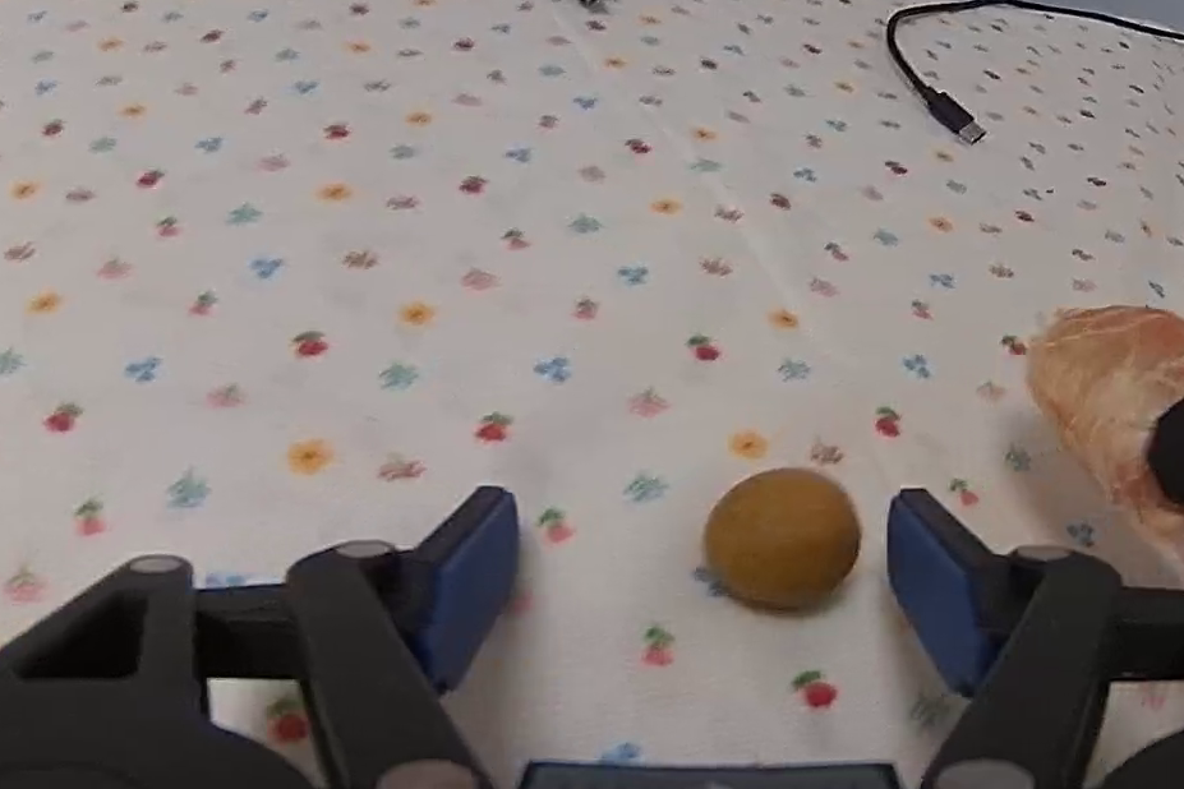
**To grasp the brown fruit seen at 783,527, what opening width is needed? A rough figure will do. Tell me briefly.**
The brown fruit seen at 783,527 is roughly 27 mm across.

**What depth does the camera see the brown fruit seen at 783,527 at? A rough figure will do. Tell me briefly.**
The brown fruit seen at 783,527 appears at a camera distance of 159 mm.

